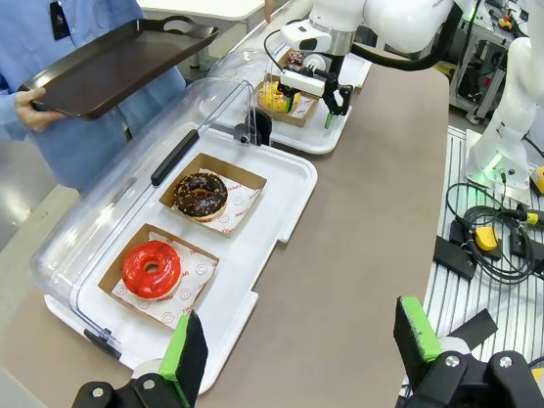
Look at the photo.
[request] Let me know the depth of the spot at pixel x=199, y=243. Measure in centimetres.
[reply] Around 56.0 cm.
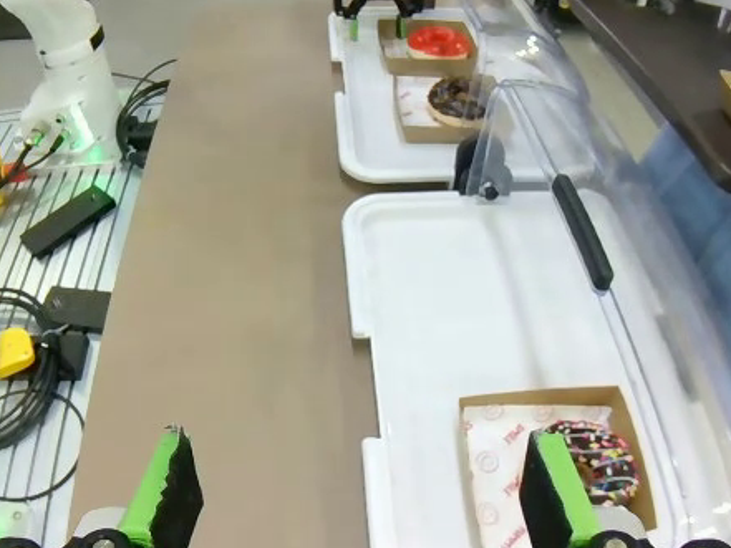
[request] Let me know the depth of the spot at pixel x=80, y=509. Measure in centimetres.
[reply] Around 42.1 cm.
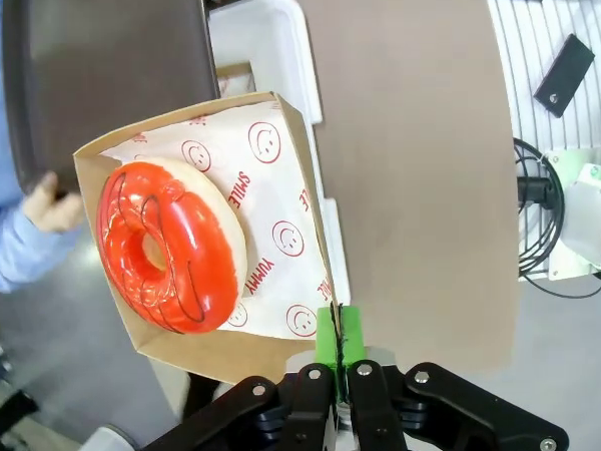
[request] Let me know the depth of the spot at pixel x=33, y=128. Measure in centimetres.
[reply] Around 35.7 cm.
